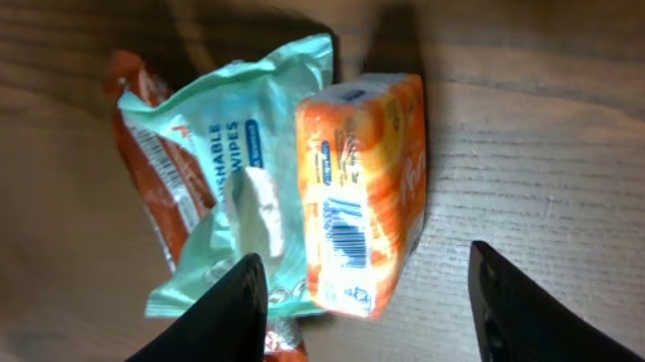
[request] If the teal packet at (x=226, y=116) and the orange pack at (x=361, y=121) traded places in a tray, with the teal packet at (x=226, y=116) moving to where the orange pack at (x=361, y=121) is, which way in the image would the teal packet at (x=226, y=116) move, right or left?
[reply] Right.
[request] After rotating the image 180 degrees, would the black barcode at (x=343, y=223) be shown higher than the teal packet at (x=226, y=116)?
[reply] Yes.
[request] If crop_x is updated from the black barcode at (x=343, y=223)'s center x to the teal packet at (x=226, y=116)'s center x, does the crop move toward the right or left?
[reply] Left.
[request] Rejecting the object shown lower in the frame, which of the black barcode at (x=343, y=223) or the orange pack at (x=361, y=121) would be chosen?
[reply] The orange pack.
